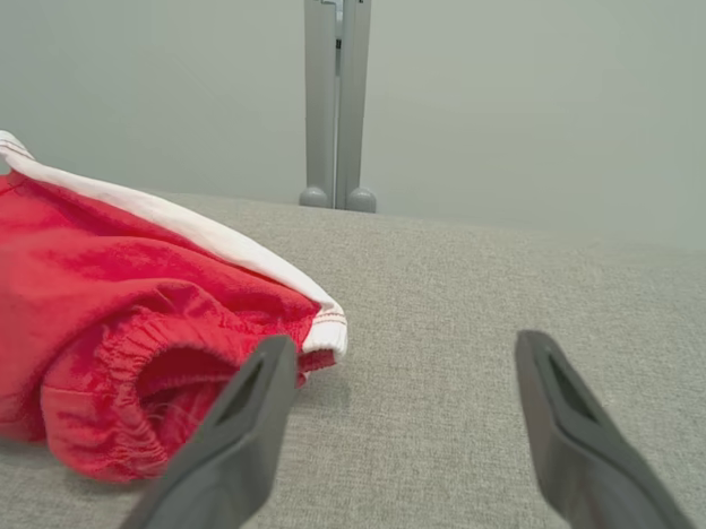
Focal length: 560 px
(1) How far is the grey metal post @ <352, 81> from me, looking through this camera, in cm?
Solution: Looks like 64.8 centimetres.
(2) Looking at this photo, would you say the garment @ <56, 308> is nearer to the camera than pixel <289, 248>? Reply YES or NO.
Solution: YES
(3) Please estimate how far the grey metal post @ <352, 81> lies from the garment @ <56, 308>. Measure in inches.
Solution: ~20.5 inches
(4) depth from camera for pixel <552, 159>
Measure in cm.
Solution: 65.1 centimetres.
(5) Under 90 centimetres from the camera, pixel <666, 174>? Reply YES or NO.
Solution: YES
